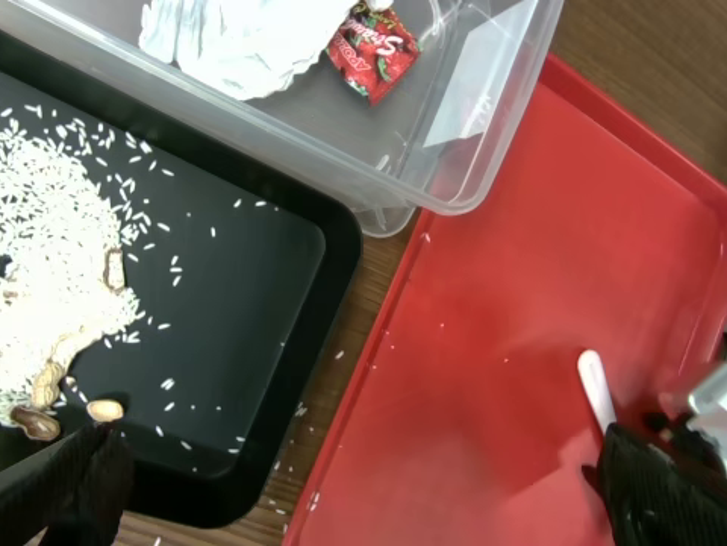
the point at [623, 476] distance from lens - 3.4 inches.
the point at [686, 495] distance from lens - 2.7 inches.
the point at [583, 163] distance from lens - 14.8 inches.
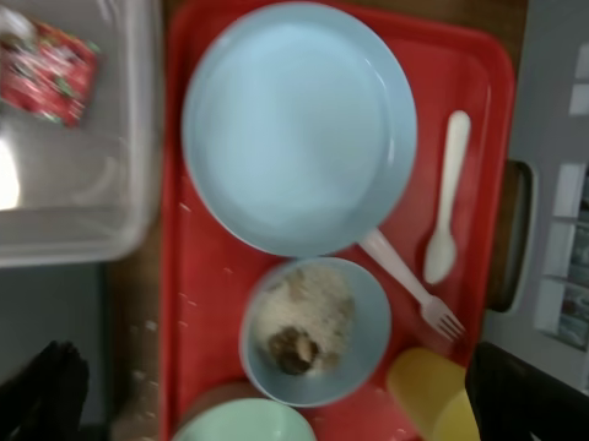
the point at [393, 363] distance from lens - 15.1 inches.
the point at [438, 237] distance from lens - 14.5 inches.
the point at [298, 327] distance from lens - 12.9 inches.
